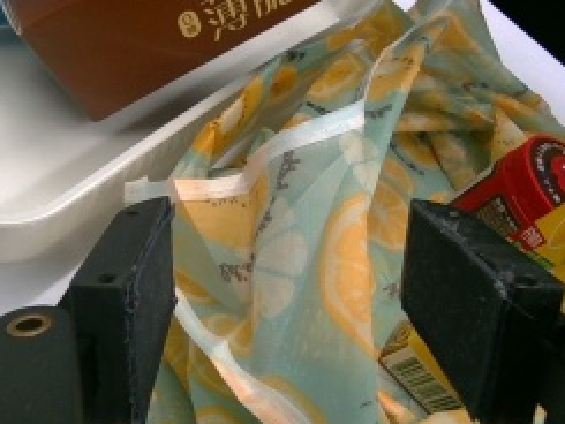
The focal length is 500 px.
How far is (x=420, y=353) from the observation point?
8.36 inches

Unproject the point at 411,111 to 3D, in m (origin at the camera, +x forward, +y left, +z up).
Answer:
(0.315, -0.078, 0.061)

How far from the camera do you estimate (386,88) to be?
0.195 m

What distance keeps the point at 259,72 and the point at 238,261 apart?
97 mm

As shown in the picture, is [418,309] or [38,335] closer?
[38,335]

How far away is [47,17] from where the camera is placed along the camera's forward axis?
173 mm

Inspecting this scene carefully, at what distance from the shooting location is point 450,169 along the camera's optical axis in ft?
1.080

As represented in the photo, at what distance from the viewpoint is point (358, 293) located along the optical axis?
0.130 metres

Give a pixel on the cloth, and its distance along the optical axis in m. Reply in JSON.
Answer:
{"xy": [305, 185], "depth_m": 0.147}

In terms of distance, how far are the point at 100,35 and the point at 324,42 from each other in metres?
0.104

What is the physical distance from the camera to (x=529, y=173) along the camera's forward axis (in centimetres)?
23.5

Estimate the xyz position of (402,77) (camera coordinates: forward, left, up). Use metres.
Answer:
(0.197, -0.045, 0.051)

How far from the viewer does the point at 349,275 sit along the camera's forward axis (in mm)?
133

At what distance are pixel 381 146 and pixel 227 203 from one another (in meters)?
0.057

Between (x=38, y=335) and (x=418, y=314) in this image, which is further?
(x=418, y=314)

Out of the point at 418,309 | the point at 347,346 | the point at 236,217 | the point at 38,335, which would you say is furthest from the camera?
the point at 236,217

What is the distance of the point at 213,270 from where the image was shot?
6.19 inches

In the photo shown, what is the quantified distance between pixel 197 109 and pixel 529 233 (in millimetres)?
153
